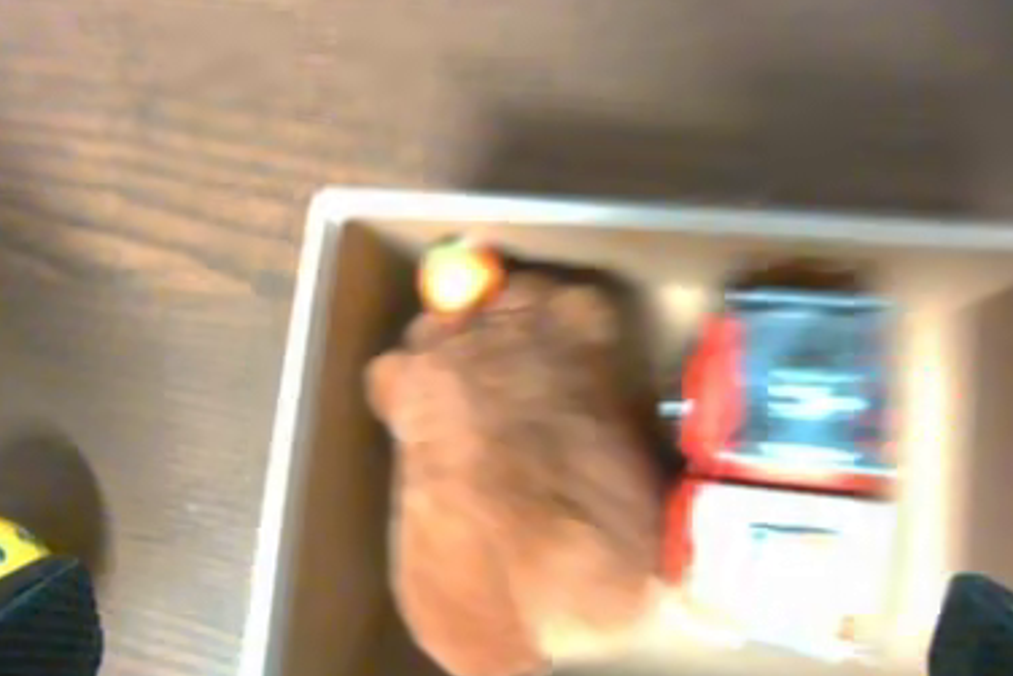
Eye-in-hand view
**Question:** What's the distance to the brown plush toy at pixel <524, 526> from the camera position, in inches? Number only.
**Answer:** 8.8

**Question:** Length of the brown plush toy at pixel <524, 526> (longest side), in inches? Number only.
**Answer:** 4.3

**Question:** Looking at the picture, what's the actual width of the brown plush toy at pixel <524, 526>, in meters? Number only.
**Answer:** 0.072

